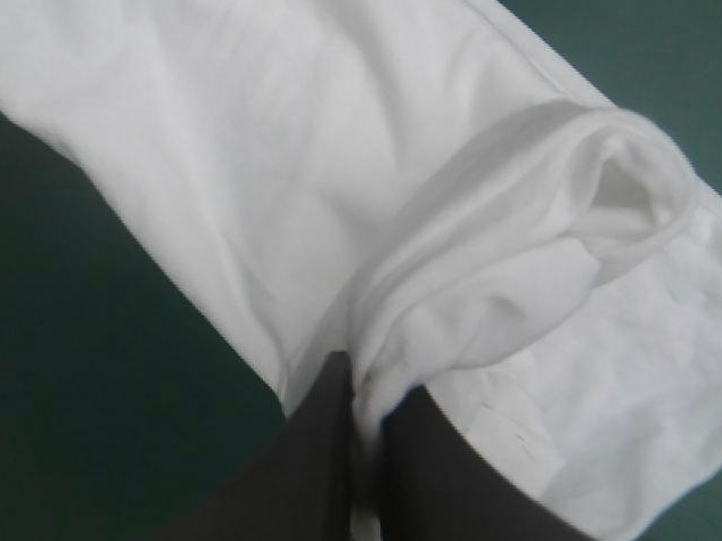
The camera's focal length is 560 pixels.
What's the distance between the spot at pixel <637, 38> and the spot at pixel <279, 491>? [centimeters]
Approximately 19.7 cm.
What's the distance between the spot at pixel <345, 417> and the spot at pixel <166, 163>? [centimeters]
Approximately 12.9 cm.
What's the distance between the spot at pixel <703, 95> and the spot at pixel <653, 109>? [centimeters]
Approximately 1.6 cm.
How much further from the camera does the spot at pixel <345, 417> appear to be than the spot at pixel <279, 491>? [centimeters]
2.3 cm more distance.
